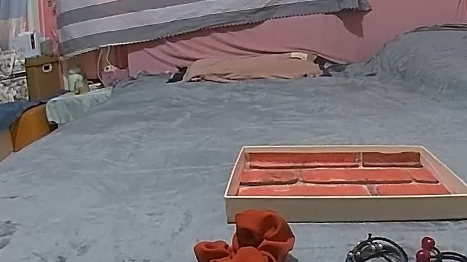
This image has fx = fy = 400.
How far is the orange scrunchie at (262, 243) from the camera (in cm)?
39.2
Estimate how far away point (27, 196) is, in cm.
58.9
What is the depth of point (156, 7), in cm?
194.2
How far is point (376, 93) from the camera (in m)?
1.382
